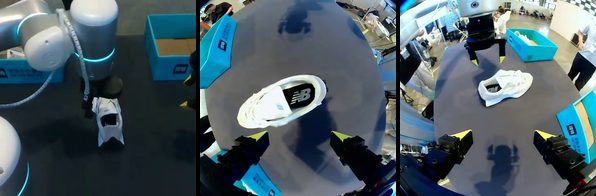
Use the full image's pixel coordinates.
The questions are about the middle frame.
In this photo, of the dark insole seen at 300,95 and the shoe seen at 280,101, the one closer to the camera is the shoe.
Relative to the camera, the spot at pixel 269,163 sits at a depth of 28.3 cm.
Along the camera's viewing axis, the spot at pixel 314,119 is 26.5 cm out.
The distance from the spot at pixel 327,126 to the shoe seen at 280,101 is 18.0 cm.
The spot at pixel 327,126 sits 26.2 cm from the camera.
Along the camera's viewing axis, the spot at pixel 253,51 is 27.8 cm out.
